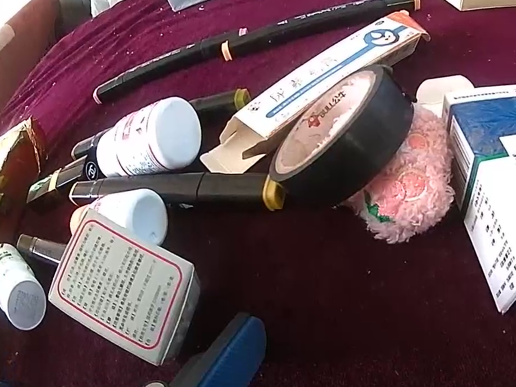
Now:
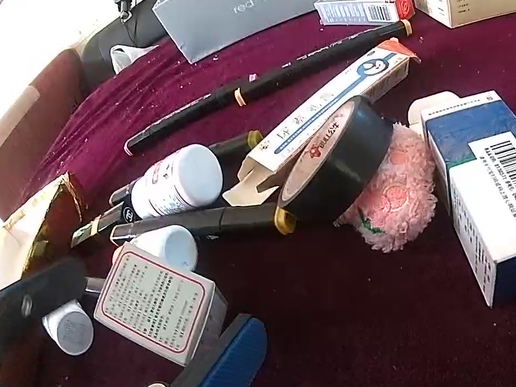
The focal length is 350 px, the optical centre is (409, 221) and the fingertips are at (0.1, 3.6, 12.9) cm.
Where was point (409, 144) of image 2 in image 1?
[430, 128]
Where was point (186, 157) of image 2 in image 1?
[164, 111]
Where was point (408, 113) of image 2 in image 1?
[417, 92]
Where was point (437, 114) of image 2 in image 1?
[464, 100]
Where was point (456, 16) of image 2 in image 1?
out of view
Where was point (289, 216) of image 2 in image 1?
[279, 190]
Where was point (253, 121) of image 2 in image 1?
[240, 79]
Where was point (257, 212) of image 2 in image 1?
[242, 183]
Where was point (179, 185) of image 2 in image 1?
[154, 142]
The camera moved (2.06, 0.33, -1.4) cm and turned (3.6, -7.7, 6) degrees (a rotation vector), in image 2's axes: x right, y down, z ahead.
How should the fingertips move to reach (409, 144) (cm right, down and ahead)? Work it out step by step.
Same point in image 1: (430, 128)
Lens distortion: small
With the camera's turn undone = (430, 128) rotated by (-3.6, 7.7, -6) degrees = (468, 146)
Shift in x = 468 - 409 = 59 px
Pixels from centre = 468 - 409 = 59 px
Depth = (focal length * move right - pixels from centre * move ahead) / shift = (350 * 2.06 - 59 * (-1.4)) / 59 = (721 - (-82.6)) / 59 = 803.6 / 59 = 13.6 cm
Right of the camera = (x - centre x) * depth / focal length = (409 - 409) * 13.6 / 350 = 0.0 cm
Down from the camera = (y - centre y) * depth / focal length = (144 - 221) * 13.6 / 350 = -3.0 cm
Offset = (right, down, depth) - fingertips = (0.0, -3.0, 13.6) - (0.1, 3.6, 12.9) = (-0.1, -6.6, 0.7) cm
Is that point where the fingertips would close? no
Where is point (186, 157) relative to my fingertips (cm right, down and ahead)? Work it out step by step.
Same point in image 1: (164, 111)
Lens distortion: too large to triangulate
Estimated depth: about 15.7 cm
Right of the camera: about -12.0 cm
Down from the camera: about -3.4 cm
Offset = (right, down, depth) - fingertips = (-12.0, -3.4, 15.7) - (0.1, 3.6, 12.9) = (-12.1, -7.0, 2.8) cm
Is that point where the fingertips would close? no
